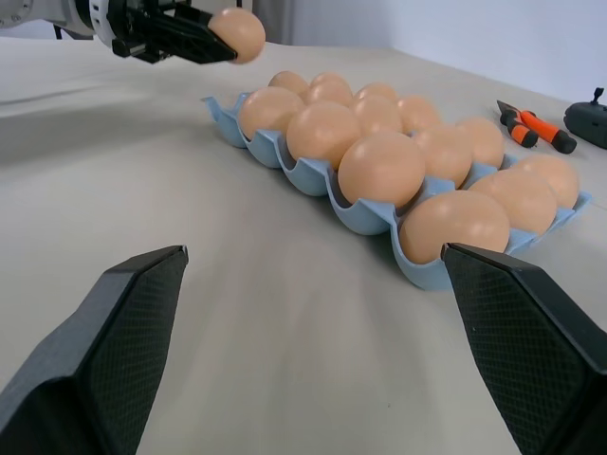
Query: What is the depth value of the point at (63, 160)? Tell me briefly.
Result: It's about 247 millimeters away.
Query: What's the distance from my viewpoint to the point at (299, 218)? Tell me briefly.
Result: It's roughly 223 millimeters from the lens.
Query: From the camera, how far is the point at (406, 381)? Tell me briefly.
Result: It's roughly 136 millimeters from the lens.
